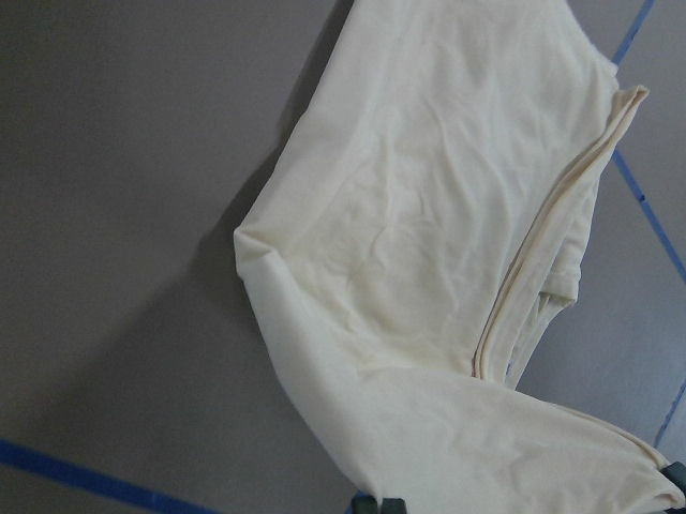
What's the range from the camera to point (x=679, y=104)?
approx. 47.8 cm

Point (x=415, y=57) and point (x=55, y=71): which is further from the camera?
point (x=415, y=57)

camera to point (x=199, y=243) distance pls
approx. 26.3 cm

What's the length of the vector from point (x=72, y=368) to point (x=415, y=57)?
approx. 26.0 cm

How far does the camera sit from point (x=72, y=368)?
approx. 24.2 cm

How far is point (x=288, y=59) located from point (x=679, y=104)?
approx. 41.2 cm

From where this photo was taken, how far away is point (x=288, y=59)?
approx. 27.0 cm

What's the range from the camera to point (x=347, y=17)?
approx. 28.1 cm

